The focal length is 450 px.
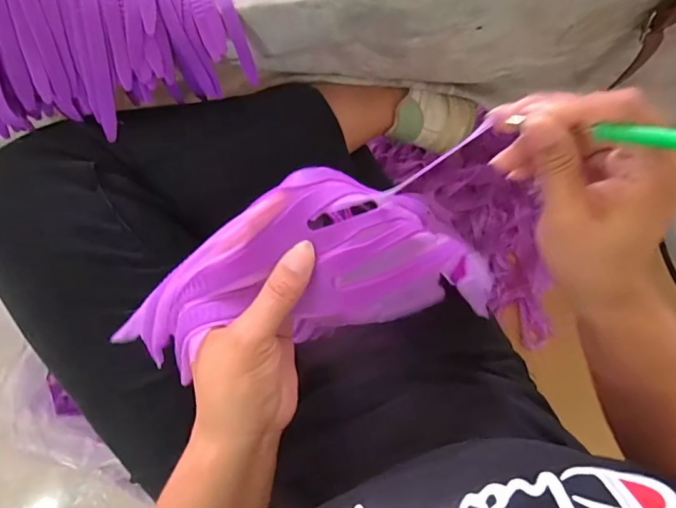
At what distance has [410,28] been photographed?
15.91 inches

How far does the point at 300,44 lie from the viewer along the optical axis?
1.417 feet

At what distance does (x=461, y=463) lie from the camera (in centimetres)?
25.4

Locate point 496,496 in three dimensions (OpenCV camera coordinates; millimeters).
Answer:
(76, 117, 218)

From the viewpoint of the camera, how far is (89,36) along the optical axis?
35.4cm

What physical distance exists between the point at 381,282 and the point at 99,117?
0.932 ft

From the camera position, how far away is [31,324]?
15.13 inches

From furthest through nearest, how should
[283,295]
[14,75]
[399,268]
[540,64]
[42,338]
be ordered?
[540,64], [42,338], [14,75], [399,268], [283,295]

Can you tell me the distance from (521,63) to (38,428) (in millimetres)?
854

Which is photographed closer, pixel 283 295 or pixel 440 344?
pixel 283 295

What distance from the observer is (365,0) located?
0.37 metres

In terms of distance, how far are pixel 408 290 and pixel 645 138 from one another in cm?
14.3

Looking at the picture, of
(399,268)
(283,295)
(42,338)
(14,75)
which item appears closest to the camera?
(283,295)

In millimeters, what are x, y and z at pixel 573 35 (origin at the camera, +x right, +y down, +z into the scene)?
(232, -215, 446)

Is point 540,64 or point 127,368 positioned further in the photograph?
point 540,64

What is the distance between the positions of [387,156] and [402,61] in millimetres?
397

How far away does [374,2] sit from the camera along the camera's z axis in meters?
0.38

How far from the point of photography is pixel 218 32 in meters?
0.38

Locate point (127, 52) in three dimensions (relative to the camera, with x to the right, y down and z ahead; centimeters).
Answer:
(-17.0, -16.2, 36.5)

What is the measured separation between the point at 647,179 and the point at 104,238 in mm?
357

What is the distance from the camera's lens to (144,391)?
42.1cm

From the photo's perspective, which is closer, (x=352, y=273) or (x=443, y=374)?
(x=352, y=273)

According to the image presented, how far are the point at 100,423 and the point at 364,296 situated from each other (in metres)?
0.30
